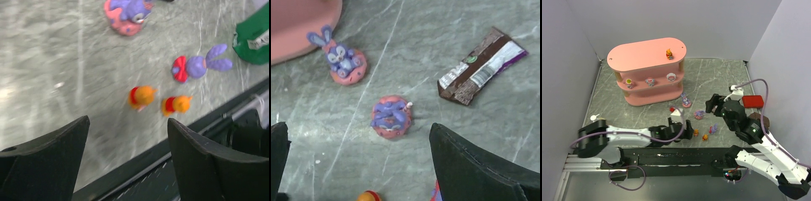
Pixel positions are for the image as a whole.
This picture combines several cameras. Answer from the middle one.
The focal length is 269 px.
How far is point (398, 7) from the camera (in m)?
0.451
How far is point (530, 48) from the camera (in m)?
0.371
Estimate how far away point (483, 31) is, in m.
0.397
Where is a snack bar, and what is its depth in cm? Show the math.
Position in the image: (481, 66)
Endpoints: (449, 100), (511, 38)
Apparent size = √((511 − 449)² + (100 − 38)²) = 88 px
Real size ≈ 12.0 cm
Depth = focal length × real size / apparent size = 269 × 12.0 / 88 = 36.7 cm
